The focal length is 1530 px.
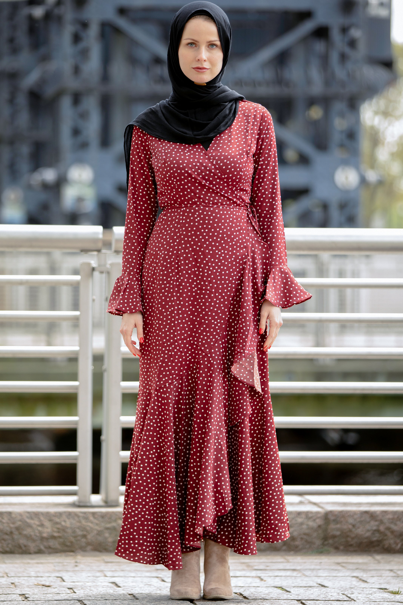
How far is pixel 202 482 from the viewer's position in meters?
4.69

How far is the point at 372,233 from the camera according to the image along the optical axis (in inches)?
261

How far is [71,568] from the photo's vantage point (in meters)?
5.81

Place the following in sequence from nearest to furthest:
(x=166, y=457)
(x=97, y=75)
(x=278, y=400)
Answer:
1. (x=166, y=457)
2. (x=278, y=400)
3. (x=97, y=75)

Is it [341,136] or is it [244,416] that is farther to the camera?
[341,136]

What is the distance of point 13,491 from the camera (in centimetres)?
666

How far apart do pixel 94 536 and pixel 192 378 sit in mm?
1593

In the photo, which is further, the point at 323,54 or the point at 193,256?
the point at 323,54

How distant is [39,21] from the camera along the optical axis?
146ft

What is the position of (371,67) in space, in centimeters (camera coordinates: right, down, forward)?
(460, -634, 4133)

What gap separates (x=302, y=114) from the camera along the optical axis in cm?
4051

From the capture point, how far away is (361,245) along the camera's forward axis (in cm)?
660

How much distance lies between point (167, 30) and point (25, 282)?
36.5 metres

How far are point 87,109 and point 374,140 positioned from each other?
3925cm

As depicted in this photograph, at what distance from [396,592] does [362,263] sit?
12.3 metres

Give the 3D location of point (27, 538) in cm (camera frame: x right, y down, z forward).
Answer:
(-70, 96, 620)

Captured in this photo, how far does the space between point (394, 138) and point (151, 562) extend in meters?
74.1

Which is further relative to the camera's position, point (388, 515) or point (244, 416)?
point (388, 515)

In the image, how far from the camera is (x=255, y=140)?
504 centimetres

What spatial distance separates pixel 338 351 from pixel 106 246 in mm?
1154

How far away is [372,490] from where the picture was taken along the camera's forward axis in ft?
22.4

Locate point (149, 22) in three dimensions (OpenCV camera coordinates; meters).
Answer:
(-1.41, -7.59, 41.54)

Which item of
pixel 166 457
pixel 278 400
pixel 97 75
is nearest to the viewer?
pixel 166 457
